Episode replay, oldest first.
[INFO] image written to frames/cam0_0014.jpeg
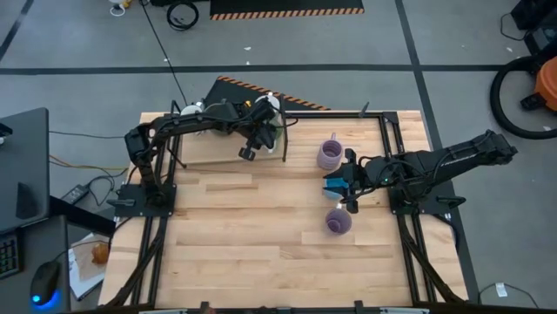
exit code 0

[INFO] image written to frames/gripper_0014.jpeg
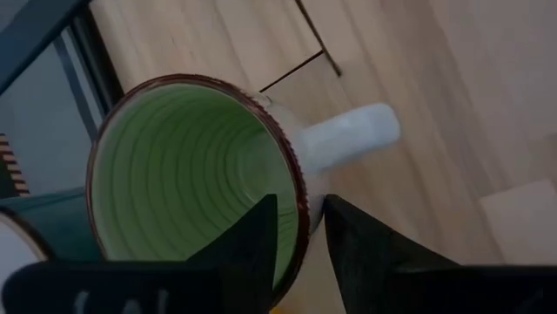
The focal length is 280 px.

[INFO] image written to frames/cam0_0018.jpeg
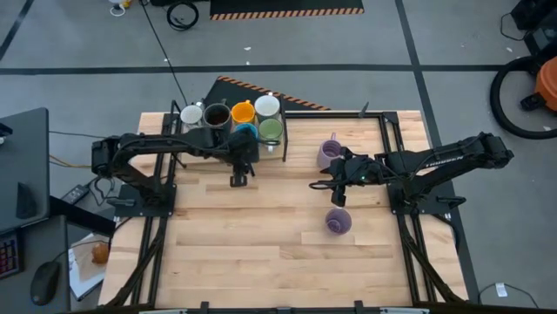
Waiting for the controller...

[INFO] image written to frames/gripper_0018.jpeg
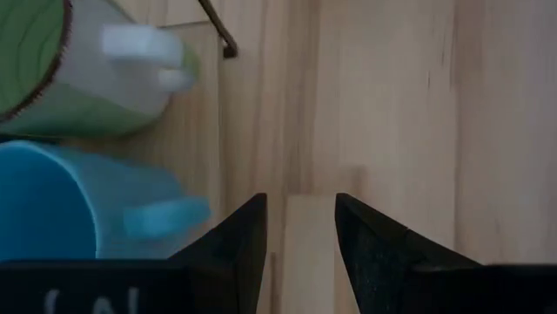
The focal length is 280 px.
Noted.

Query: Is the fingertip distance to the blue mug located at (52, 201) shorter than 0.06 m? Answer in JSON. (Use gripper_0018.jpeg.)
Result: {"estimate": false}
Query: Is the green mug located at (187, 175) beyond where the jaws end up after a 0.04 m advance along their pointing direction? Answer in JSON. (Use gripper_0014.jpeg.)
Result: {"estimate": false}
